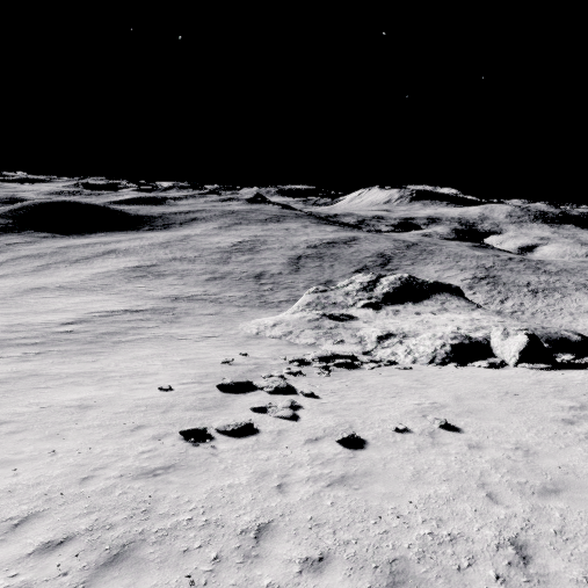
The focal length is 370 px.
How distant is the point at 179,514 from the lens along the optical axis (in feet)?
21.7

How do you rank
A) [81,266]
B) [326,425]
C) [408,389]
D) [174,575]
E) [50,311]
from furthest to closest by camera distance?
[81,266]
[50,311]
[408,389]
[326,425]
[174,575]

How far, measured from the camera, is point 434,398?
13.5m

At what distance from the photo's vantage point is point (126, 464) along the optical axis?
8.42m

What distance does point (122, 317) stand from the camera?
110ft

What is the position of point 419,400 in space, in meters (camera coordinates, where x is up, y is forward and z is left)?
(-3.82, 13.21, -4.42)

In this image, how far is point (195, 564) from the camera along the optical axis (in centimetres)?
548

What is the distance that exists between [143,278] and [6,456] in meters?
52.5

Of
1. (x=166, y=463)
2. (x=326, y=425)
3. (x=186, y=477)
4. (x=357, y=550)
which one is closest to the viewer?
(x=357, y=550)

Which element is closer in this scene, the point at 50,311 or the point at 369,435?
the point at 369,435

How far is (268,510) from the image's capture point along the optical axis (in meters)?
6.75

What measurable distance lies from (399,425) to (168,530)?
6.77m

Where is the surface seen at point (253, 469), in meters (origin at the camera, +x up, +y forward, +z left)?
(-3.93, 8.27, 0.91)

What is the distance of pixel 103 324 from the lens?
30.1 metres

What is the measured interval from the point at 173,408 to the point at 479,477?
9055 mm

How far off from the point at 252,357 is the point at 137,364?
6.28m

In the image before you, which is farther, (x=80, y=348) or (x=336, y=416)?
(x=80, y=348)

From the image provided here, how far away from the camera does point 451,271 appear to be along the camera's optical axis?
6970 centimetres

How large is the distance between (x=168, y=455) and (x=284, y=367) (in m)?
10.9

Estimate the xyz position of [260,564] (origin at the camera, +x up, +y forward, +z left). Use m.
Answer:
(-4.05, 5.53, 0.51)

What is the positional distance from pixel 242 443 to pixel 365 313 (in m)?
29.1

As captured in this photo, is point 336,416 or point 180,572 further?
point 336,416

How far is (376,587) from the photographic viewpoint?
5.17 m
